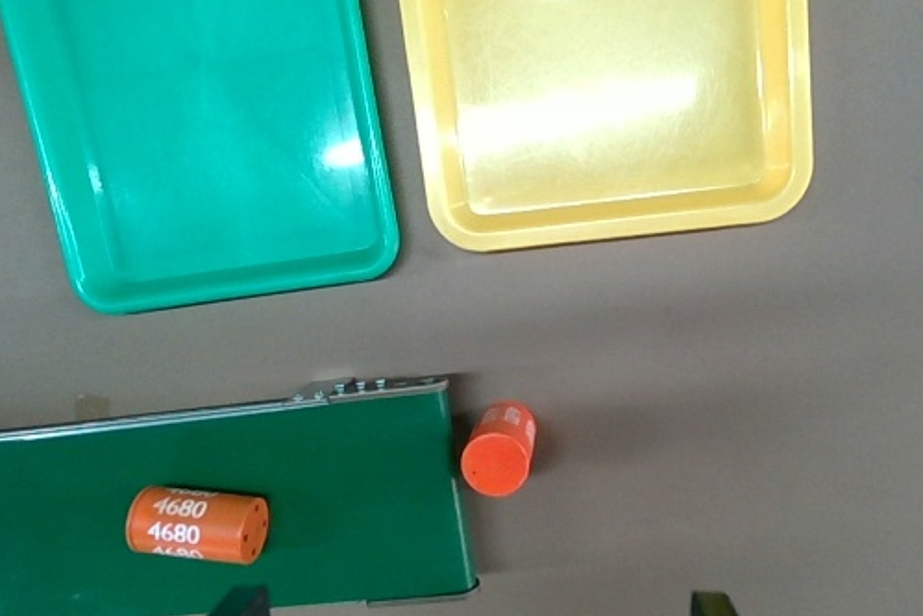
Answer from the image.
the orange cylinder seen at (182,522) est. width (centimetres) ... 4.5
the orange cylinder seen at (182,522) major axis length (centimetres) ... 9.6
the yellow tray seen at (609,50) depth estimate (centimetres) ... 50.0
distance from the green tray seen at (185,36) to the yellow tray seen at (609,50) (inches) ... 12.1
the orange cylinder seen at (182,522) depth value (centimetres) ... 49.0
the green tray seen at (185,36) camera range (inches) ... 20.3
